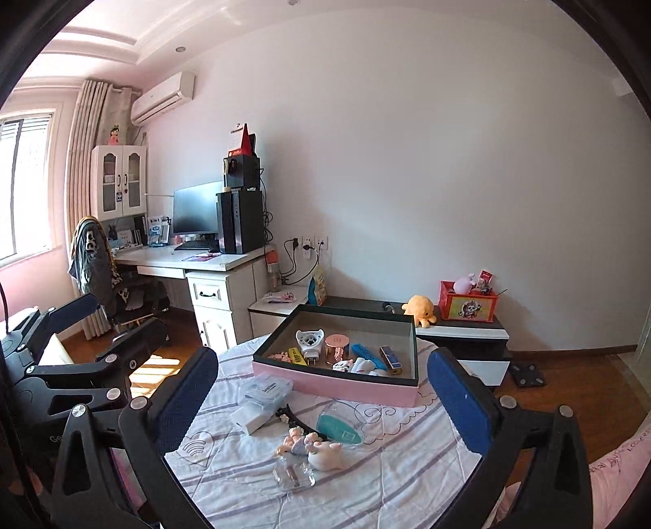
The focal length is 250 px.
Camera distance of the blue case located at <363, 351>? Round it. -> Depth: 48 centimetres.
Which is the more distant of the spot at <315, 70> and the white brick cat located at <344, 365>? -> The spot at <315, 70> sits farther back.
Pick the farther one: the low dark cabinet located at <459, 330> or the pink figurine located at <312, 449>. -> The low dark cabinet sits farther back.
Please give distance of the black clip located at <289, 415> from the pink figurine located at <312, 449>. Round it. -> Estimated: 9 centimetres.
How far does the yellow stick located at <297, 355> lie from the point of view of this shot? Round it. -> Estimated at 47 centimetres.
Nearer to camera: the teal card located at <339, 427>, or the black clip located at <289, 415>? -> It's the teal card.
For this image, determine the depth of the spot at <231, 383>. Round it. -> It's about 40 centimetres away.
